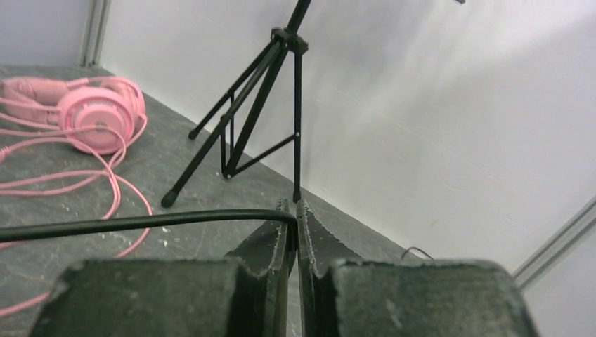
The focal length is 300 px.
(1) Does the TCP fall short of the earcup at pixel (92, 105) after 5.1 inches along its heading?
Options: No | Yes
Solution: Yes
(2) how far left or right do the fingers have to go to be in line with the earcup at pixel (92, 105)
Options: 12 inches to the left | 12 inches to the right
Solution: 12 inches to the left
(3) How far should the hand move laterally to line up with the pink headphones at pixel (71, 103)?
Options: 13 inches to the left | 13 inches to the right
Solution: 13 inches to the left
